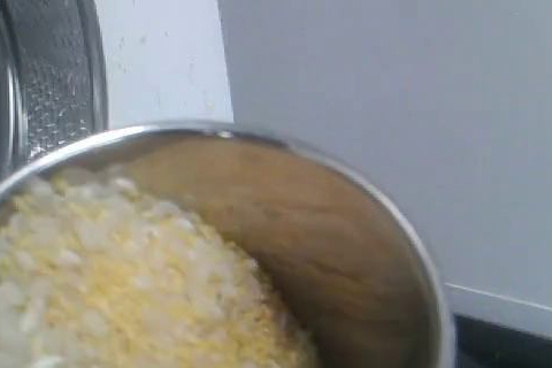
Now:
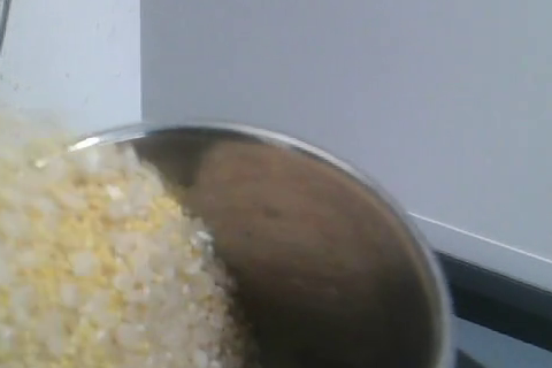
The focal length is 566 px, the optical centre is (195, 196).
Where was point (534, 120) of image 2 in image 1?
out of view
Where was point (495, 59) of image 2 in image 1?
out of view
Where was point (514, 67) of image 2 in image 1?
out of view
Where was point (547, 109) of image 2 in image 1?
out of view
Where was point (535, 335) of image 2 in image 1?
out of view
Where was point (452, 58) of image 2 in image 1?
out of view
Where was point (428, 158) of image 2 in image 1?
out of view
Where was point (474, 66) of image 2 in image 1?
out of view
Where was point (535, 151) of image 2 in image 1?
out of view
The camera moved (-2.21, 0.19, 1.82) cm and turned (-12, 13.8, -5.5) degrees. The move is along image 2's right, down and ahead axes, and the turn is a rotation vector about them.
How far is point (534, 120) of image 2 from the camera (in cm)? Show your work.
Match in image 1: out of view, so can't triangulate
Depth by eye ≈ 70.5 cm
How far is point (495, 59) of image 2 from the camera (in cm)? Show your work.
Match in image 1: out of view, so can't triangulate
Depth by eye ≈ 65.9 cm
